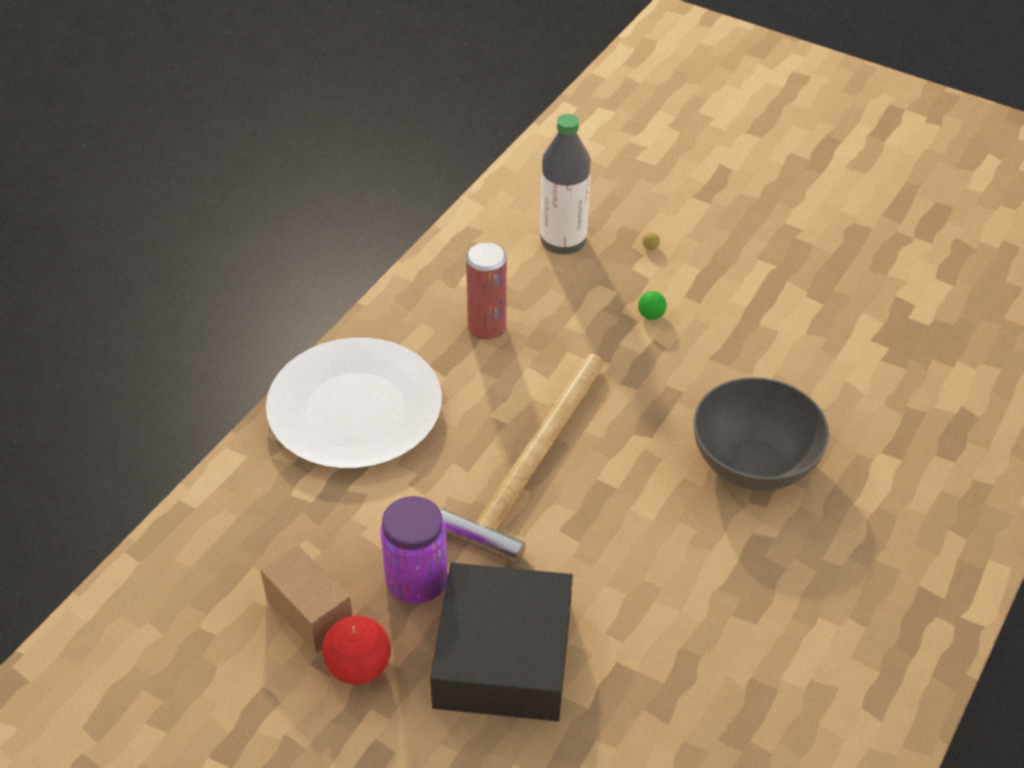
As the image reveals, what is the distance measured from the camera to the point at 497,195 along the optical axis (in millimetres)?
2150

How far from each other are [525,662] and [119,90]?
7.515 feet

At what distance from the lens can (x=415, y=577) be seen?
5.284ft

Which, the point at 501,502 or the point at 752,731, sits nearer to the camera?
the point at 752,731

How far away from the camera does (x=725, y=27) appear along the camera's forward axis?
96.62 inches

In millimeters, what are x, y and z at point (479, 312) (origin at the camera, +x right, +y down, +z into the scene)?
(-43, -95, 1905)

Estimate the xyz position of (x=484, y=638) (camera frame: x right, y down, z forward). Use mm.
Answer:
(-30, 274, 1550)

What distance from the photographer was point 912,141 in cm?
224.2

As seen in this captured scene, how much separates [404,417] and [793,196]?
2.347ft

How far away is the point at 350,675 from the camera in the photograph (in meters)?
1.542

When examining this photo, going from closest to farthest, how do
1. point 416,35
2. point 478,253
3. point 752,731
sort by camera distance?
point 752,731
point 478,253
point 416,35

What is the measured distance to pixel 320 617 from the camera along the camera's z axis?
1.571m

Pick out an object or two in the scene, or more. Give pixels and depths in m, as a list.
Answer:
- ball (651, 240): 2.050 m
- box (305, 596): 1.589 m

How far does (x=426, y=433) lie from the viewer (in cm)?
180.2

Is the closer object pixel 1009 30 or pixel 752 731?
pixel 752 731

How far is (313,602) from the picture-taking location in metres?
1.583

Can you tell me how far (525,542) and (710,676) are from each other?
26.5cm

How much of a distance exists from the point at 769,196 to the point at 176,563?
1030 millimetres
